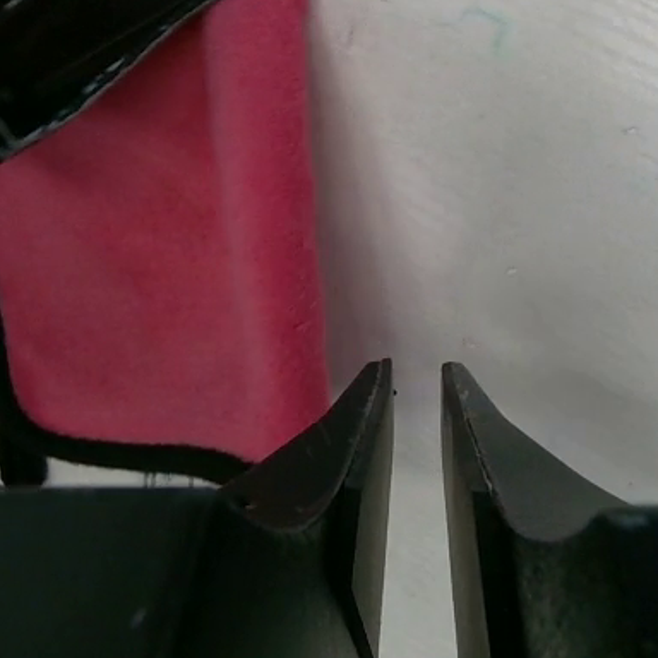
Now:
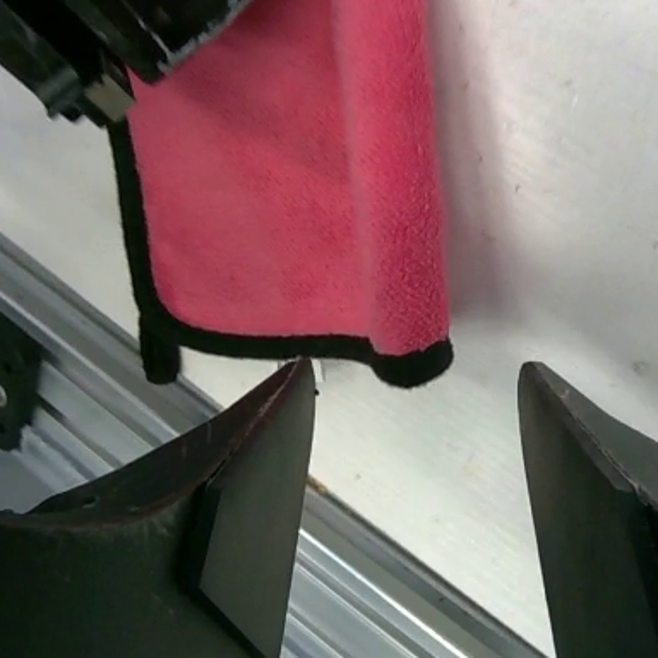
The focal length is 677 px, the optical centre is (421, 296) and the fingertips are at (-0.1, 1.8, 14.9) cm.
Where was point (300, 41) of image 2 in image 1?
[177, 132]
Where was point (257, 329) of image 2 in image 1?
[130, 437]
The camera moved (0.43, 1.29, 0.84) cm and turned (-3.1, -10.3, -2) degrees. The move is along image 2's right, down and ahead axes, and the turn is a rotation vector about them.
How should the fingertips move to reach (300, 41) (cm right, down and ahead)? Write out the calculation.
In image 1: (177, 132)
Lens distortion: small
Without the rotation = (177, 132) rotated by (3.1, 10.3, 2) degrees = (311, 95)
Parallax in y = 95 - 41 = 54 px
Pixels from centre = 95 - 296 = -201 px
Depth = (focal length * move down - pixels from centre * move ahead) / parallax = (677 * 1.29 - (-201) * 0.84) / 54 = (873.33 - (-168.84)) / 54 = 1042.17 / 54 = 19.3 cm
Right of the camera = (x - centre x) * depth / focal length = (300 - 421) * 19.3 / 677 = -3.4 cm
Down from the camera = (y - centre y) * depth / focal length = (41 - 296) * 19.3 / 677 = -7.3 cm
From the fingertips = (right, down, depth) - fingertips = (-3.4, -7.3, 19.3) - (-0.1, 1.8, 14.9) = (-3.3, -9.1, 4.4) cm
Is that point where the fingertips would close? no
